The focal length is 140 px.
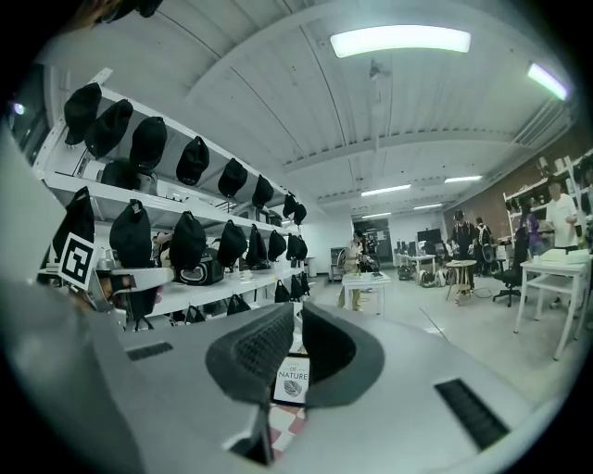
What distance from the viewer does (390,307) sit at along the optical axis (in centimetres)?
212.3

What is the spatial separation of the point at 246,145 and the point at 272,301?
2.30 meters

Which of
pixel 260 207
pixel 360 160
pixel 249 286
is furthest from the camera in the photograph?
pixel 360 160

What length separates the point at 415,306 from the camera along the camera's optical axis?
1872mm

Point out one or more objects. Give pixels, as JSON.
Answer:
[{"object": "card", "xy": [292, 380]}]

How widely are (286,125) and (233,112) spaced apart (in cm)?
70.6

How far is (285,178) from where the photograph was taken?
2.86 metres

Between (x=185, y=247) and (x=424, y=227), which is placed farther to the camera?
(x=424, y=227)

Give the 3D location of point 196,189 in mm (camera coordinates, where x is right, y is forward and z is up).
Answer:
(-936, 1126, 443)

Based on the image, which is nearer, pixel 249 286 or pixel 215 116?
pixel 249 286

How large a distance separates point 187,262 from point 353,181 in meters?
3.69

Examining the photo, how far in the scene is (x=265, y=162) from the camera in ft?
7.76

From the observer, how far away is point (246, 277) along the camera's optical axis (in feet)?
3.54

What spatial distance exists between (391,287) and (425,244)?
69.19 inches

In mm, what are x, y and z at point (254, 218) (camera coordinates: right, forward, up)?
(-337, 1104, 146)

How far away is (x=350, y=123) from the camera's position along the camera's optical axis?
1.56m

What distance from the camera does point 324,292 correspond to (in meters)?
3.78

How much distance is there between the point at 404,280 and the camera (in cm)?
357.4
